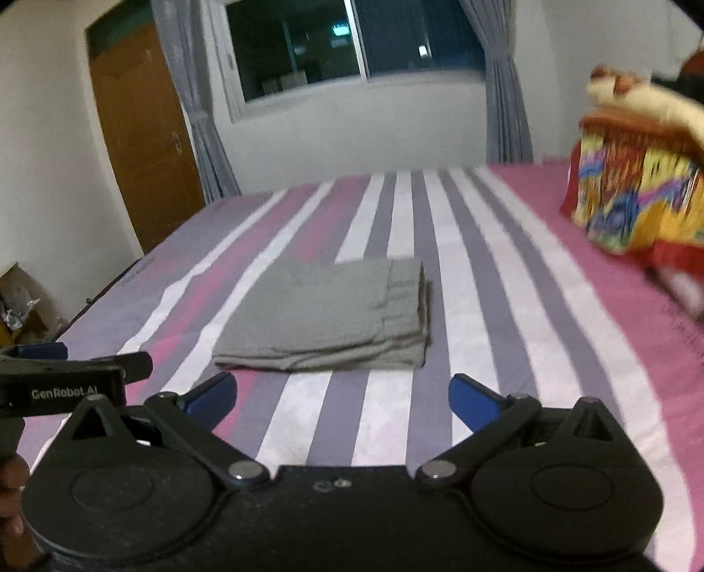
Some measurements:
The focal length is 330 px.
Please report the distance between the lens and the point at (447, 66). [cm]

156.6cm

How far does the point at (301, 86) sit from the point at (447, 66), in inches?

36.7in

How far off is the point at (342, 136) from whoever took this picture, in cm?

185.4cm

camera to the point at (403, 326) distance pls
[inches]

15.6in

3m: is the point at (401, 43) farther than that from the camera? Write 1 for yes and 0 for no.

0

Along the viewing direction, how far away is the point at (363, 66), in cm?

163.3cm

